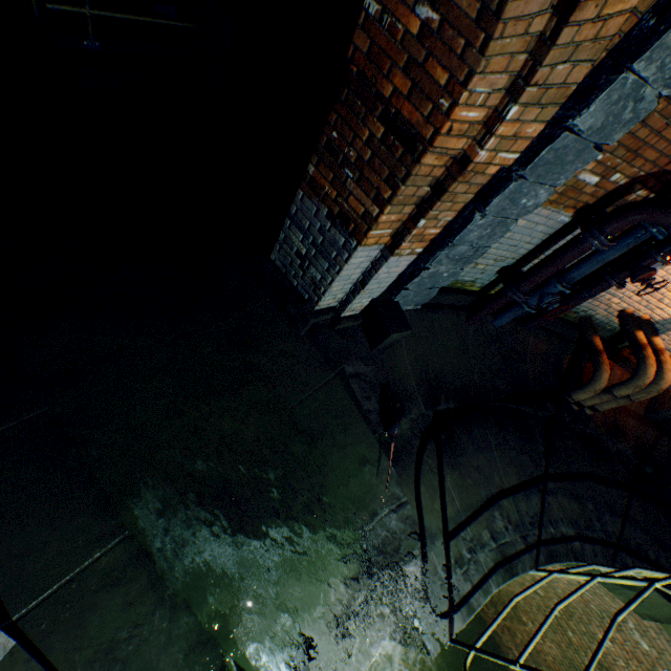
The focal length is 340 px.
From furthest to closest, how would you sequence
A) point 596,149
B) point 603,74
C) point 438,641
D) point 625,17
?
point 438,641, point 596,149, point 603,74, point 625,17

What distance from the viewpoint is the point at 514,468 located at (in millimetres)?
4543

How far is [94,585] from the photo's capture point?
94.3 inches

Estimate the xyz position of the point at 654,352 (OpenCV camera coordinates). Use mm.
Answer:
(4732, 256, 4973)

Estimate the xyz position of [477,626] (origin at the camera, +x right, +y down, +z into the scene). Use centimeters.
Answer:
(374, 766, 883)

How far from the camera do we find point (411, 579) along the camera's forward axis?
11.0ft

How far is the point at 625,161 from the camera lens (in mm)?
3129

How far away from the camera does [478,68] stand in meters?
1.79

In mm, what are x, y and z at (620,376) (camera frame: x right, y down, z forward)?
(5187, 755, 6113)

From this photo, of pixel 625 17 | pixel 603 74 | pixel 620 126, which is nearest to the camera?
pixel 625 17

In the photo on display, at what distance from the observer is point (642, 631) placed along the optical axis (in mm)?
5652

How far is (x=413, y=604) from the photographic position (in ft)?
10.7

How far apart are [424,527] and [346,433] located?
128 cm

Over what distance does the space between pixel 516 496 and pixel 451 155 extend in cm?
416

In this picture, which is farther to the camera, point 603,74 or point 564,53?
point 603,74

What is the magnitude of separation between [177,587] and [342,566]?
1.51 m

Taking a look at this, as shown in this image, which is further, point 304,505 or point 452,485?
point 452,485

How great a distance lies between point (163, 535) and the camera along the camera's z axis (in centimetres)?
280

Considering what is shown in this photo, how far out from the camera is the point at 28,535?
2361 mm

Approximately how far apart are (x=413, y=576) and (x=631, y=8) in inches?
175

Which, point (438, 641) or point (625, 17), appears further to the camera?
point (438, 641)

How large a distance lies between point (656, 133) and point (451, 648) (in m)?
12.9

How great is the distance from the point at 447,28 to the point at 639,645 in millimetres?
9234
